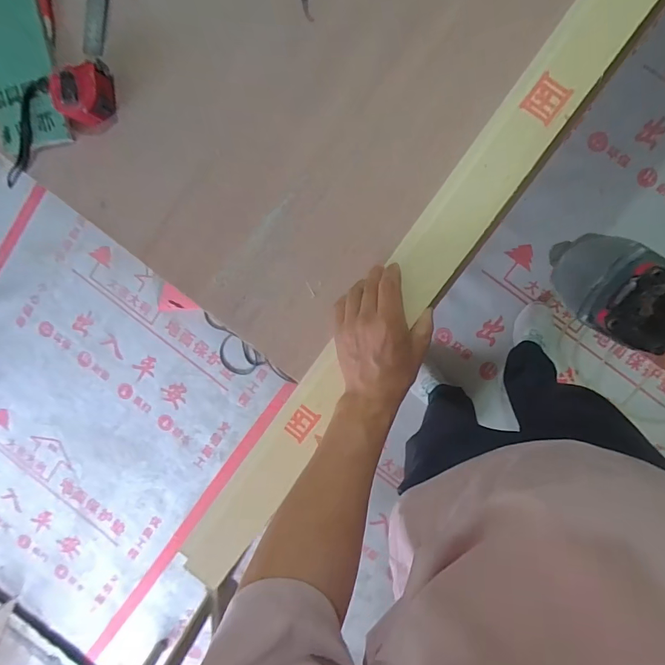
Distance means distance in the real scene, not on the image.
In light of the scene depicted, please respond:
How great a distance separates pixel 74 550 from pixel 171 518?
0.364 meters

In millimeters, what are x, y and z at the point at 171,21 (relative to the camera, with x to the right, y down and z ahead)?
(-192, -377, 513)

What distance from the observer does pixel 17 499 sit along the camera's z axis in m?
1.534

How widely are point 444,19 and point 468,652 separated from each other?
58.7 centimetres

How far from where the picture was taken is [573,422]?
0.613 m

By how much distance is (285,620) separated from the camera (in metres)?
0.285

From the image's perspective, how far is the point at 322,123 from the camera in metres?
0.493

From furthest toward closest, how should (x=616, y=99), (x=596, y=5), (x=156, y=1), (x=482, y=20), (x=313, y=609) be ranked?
1. (x=616, y=99)
2. (x=156, y=1)
3. (x=482, y=20)
4. (x=596, y=5)
5. (x=313, y=609)

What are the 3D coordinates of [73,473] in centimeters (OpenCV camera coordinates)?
(-87.7, 48.1, 149.8)

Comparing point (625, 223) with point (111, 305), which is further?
point (111, 305)

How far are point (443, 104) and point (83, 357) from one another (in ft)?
4.754

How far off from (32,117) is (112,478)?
122.3 cm

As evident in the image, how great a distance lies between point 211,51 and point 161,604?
1.595 metres

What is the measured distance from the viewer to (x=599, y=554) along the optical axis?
0.234m

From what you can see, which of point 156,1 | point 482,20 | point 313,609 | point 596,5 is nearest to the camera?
point 313,609

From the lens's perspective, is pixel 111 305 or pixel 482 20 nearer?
pixel 482 20

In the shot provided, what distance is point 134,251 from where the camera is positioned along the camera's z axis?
0.556 meters

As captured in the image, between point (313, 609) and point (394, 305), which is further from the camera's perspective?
point (394, 305)

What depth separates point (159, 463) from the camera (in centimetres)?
145.8

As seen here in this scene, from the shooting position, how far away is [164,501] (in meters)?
1.435

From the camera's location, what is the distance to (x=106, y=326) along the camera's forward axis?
1.510 metres

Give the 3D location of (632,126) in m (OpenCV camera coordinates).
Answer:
(0.812, -0.558, 1.045)

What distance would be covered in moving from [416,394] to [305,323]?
0.759 m
